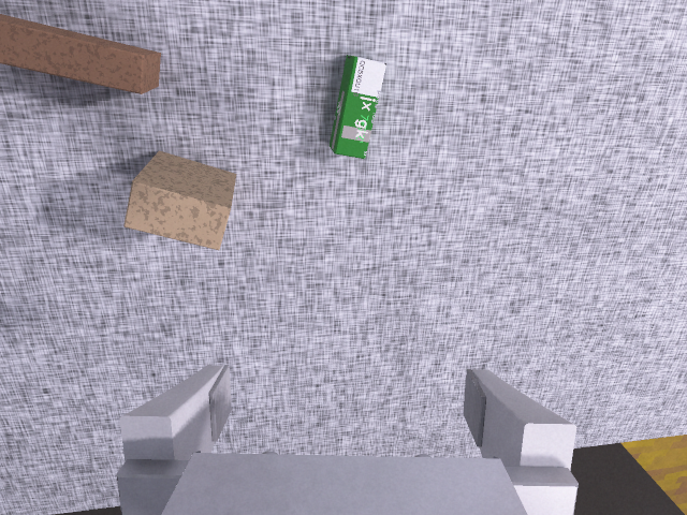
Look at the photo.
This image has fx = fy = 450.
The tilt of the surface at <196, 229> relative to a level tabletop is 0 deg.
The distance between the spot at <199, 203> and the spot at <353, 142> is 11.2cm.
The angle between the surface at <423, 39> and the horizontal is 0 deg.
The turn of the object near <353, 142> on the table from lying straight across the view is 78 deg.
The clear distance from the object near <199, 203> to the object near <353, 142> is 7.0cm.
